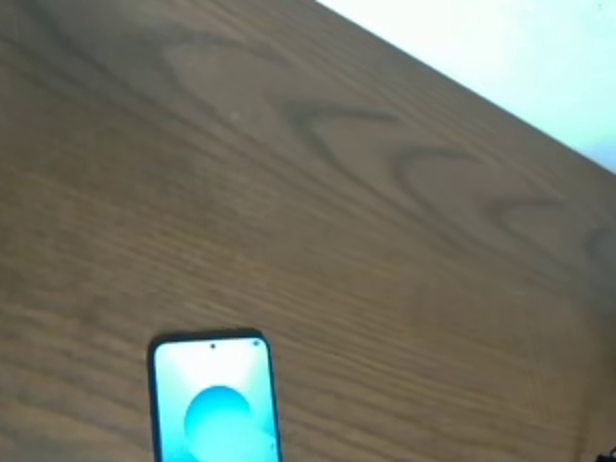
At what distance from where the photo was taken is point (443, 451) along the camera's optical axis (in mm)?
460

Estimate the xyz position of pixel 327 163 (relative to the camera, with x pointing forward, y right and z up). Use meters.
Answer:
(0.470, 0.013, 0.048)

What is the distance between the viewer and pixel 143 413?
34.7cm

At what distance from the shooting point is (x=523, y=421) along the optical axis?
0.52 metres

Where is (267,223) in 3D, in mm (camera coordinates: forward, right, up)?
(427, -27, 5)

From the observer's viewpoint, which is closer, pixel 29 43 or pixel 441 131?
pixel 29 43

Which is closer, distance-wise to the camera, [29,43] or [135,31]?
[29,43]

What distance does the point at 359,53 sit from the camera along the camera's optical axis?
520mm

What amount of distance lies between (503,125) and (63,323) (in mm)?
428

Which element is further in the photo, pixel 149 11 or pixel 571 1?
pixel 571 1

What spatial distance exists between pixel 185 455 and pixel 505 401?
0.27 meters

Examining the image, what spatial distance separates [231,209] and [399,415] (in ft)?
0.60

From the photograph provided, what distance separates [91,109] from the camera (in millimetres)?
379

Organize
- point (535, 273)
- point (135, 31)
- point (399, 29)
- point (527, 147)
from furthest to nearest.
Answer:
point (527, 147) > point (535, 273) > point (399, 29) > point (135, 31)

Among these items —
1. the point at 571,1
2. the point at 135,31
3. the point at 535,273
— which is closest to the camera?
the point at 135,31

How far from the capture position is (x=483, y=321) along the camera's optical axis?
0.52 meters

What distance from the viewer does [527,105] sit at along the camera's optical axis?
601 mm

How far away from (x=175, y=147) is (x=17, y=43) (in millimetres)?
106

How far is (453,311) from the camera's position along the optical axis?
19.77 inches

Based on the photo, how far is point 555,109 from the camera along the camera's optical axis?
60.3cm

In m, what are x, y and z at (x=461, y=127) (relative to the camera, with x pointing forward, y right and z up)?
(0.566, 0.129, 0.088)

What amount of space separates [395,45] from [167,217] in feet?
0.87
